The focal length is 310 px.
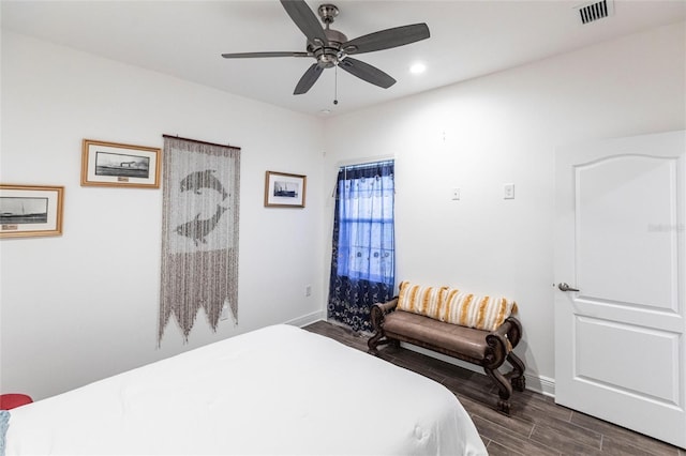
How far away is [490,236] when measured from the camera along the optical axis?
288cm

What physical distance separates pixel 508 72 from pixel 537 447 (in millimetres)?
2924

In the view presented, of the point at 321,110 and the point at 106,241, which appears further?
the point at 321,110

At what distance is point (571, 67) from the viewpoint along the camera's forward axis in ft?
8.08

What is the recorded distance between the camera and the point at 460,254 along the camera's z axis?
3066mm

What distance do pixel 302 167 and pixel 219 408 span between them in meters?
3.12

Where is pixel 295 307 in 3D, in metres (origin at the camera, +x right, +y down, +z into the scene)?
(-0.62, 1.04, 4.02)

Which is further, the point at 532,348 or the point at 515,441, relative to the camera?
the point at 532,348

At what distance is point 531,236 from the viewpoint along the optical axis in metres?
2.66

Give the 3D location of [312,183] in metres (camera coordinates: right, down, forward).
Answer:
(-0.41, -0.60, 4.19)

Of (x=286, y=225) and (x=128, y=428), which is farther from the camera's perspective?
(x=286, y=225)

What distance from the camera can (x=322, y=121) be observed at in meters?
4.28

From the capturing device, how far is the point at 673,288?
2.02 m

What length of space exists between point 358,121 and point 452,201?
1610 mm

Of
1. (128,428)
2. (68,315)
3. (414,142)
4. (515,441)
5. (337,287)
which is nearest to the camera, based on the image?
(128,428)

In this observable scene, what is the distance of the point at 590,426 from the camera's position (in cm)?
218

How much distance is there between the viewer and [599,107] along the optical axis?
93.0 inches

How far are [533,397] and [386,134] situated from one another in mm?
2916

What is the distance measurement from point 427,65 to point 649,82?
1569mm

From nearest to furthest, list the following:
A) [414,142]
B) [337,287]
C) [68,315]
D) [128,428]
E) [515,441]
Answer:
[128,428]
[515,441]
[68,315]
[414,142]
[337,287]

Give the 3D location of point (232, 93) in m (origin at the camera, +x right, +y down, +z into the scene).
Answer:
(-1.19, -1.45, 3.32)

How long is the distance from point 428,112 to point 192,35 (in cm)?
225

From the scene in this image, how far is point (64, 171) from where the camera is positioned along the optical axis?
238cm
